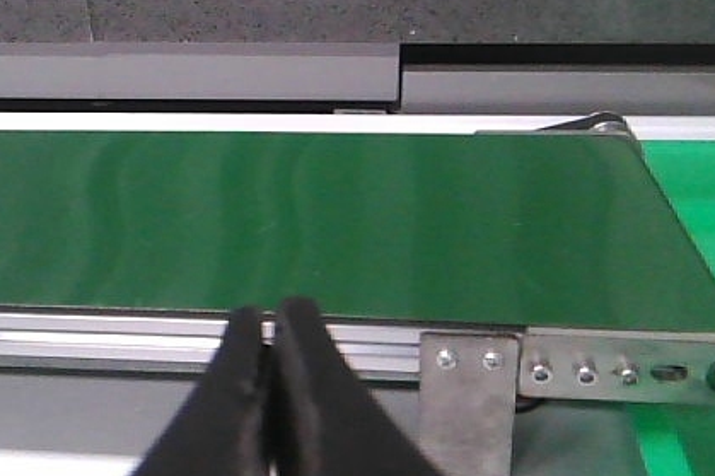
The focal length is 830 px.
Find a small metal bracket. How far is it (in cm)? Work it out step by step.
Location: (466, 369)
Endpoints: (420, 407), (514, 407)
Span in the image = 514 - 420 = 94 px
True span ~ 3.3 cm
Distance = focal length * true span / span in the image = 830 * 3.3 / 94 = 29.1 cm
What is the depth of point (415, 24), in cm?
57.0
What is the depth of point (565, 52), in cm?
58.1
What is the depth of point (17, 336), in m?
0.324
